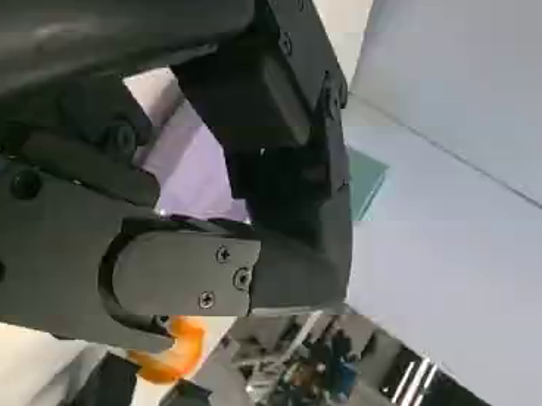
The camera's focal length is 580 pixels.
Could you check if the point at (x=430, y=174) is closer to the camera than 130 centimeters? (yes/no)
yes
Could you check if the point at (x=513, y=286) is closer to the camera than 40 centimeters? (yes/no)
no
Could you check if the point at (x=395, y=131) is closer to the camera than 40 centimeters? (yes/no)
no
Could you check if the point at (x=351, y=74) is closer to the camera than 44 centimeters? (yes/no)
no
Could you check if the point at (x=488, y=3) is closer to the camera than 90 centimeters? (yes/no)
yes
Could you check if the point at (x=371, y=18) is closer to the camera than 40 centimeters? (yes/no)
no
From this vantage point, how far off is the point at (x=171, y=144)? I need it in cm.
30.5 centimeters
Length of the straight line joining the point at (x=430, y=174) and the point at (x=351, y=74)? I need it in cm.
15.4 centimeters
